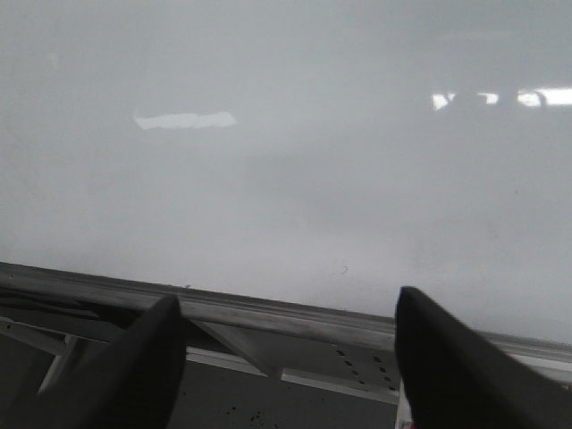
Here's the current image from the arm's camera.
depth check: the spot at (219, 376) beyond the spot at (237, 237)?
yes

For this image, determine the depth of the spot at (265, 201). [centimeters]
23.5 cm

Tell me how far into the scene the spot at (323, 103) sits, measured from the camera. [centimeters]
20.6 cm

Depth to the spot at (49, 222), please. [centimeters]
30.9 cm

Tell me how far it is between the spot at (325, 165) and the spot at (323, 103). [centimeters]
3.0 cm

